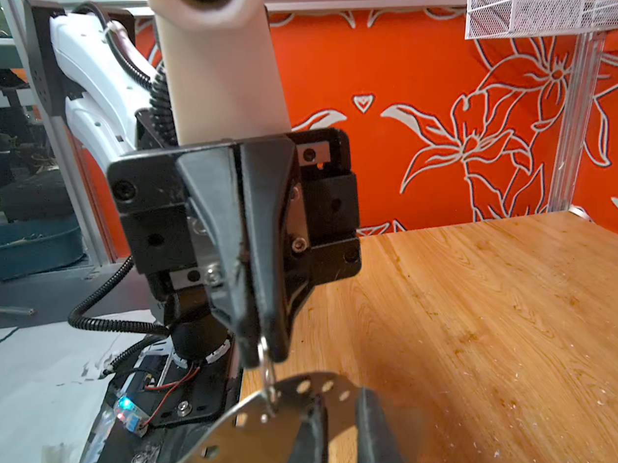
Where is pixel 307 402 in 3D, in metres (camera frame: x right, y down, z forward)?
(0.000, 0.047, 0.100)

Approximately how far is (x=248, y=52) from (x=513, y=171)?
0.800m

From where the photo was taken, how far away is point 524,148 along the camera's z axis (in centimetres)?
72.1

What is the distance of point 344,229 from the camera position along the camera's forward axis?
6.38 inches

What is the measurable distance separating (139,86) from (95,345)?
1.121 ft

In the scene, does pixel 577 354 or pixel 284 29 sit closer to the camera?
pixel 577 354

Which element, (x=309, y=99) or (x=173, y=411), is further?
(x=309, y=99)

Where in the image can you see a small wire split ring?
(268, 373)

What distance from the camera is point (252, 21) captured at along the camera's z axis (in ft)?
0.401

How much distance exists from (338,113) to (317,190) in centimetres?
55.8

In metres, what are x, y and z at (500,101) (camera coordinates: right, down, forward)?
(0.423, -0.267, 0.679)

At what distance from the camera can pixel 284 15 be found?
604 mm

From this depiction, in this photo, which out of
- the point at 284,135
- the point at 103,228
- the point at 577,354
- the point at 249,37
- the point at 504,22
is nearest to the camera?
the point at 249,37

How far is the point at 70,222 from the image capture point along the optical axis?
0.791m

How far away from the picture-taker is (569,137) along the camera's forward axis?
698 millimetres

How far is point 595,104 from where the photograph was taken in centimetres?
65.2

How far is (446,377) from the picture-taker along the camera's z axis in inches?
14.24

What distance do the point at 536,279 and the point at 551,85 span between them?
1.471 feet
